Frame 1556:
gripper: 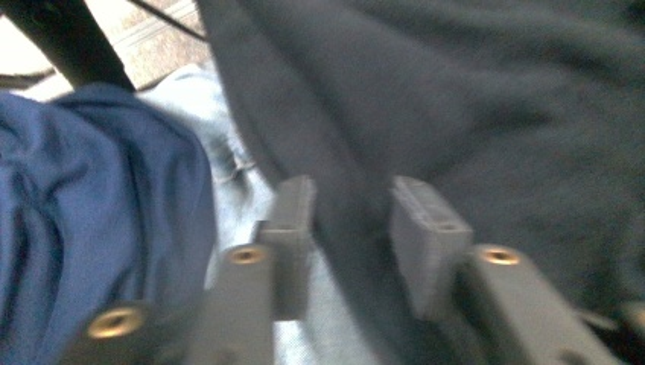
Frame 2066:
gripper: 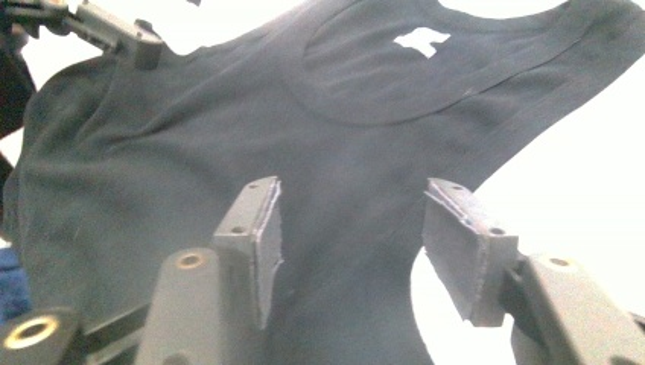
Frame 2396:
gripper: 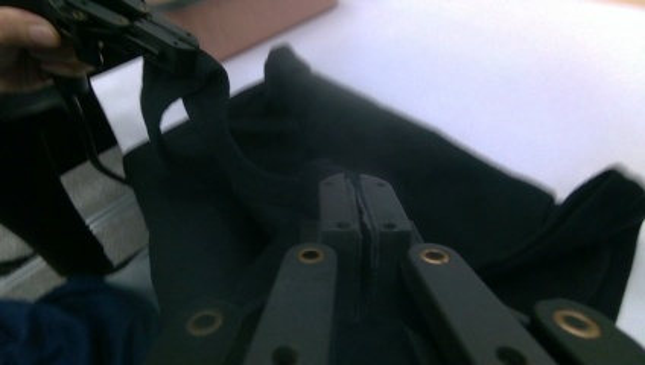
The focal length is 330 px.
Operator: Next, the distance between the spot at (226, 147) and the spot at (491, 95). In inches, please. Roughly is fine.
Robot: 9
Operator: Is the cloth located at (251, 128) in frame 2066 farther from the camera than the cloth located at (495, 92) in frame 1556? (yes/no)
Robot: yes
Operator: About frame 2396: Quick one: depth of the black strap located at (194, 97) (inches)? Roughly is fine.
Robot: 9
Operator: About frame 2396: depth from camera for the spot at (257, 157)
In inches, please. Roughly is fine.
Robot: 11
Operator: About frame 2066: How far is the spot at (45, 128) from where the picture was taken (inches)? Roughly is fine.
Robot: 9
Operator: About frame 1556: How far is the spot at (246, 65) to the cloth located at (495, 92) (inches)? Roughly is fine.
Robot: 5
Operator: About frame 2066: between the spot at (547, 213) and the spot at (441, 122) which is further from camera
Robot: spot at (441, 122)
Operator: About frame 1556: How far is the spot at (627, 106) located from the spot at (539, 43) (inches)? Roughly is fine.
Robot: 2
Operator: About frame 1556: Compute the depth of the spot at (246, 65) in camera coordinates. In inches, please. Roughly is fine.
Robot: 7
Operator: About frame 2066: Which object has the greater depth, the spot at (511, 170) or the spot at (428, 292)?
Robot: spot at (511, 170)
